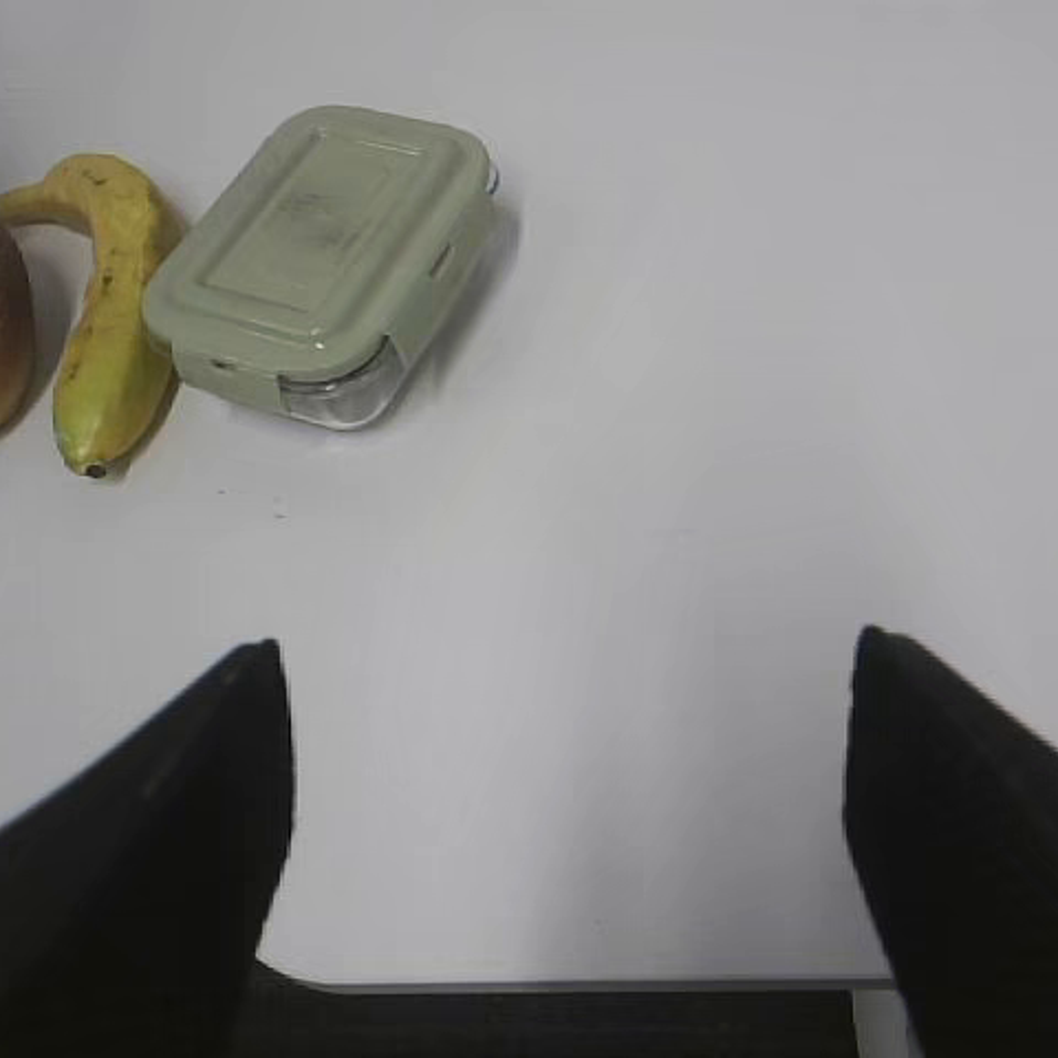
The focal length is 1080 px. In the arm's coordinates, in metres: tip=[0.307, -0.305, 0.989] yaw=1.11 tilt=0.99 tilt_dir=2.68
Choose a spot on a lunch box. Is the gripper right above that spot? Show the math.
Lunch box: at (320, 258)
Spot straight below the gripper: (560, 1007)
Offset right in the picture ~ -0.086 m
Offset up in the picture ~ 0.253 m
Picture right, in the arm's axes = (cos(yaw), sin(yaw)) = (cos(1.11), sin(1.11)) = (0.445, 0.896)
Picture up, in the arm's axes = (-sin(yaw), cos(yaw)) = (-0.896, 0.445)
Move = offset right * picture right + offset up * picture up = -0.086 * (0.445, 0.896) + 0.253 * (-0.896, 0.445) = (-0.265, 0.036) m
Target = tip + move = (0.307, -0.305) + (-0.265, 0.036) = (0.042, -0.269) m
Distance to move = sqrt((-0.265)**2 + 0.036**2) = 0.267 m
Lined up (within 0.02 m)? 0.267 >= 0.02, so no
